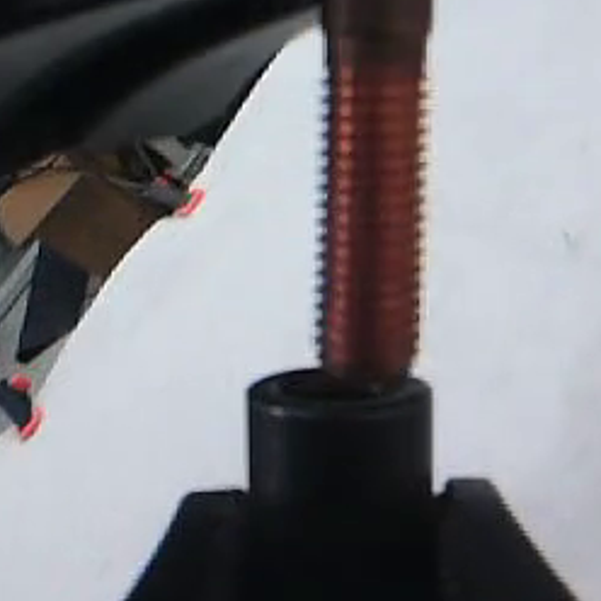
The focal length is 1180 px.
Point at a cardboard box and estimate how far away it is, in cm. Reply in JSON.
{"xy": [66, 209], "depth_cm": 226.7}
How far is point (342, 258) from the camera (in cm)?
10.7
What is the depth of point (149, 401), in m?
0.581
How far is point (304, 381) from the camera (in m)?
0.114
